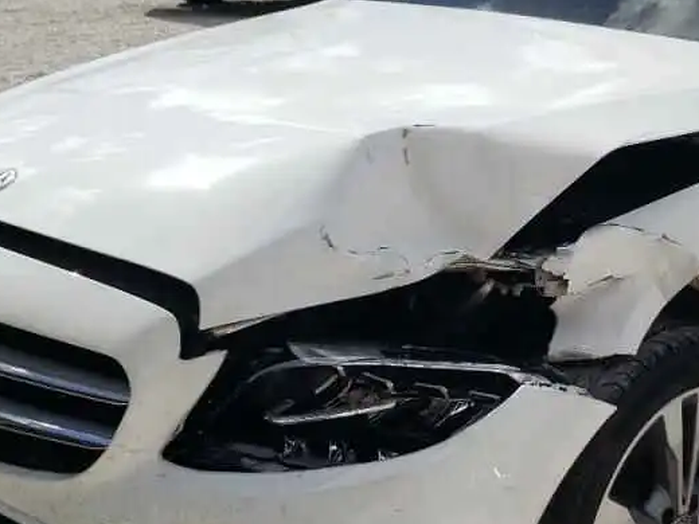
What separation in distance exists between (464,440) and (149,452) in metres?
0.48

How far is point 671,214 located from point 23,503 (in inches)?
47.1

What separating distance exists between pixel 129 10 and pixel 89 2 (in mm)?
784

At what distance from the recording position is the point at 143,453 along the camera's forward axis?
2.15 m

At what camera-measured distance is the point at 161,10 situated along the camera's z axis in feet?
41.8

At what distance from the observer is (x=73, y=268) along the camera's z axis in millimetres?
2276

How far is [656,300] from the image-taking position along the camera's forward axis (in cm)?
230

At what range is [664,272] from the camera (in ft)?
7.64

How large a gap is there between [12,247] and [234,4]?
37.6 feet

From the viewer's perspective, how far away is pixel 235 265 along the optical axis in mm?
2167

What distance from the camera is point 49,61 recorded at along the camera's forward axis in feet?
31.5

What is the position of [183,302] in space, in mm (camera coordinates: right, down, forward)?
(-250, 63, 2146)

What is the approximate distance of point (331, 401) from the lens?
2167 millimetres

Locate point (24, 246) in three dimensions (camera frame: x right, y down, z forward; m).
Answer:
(-0.53, -0.03, 2.37)

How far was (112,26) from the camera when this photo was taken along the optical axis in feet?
37.5

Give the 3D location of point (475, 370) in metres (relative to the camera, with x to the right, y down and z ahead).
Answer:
(0.20, 0.17, 2.17)

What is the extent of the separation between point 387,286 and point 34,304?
0.56 m
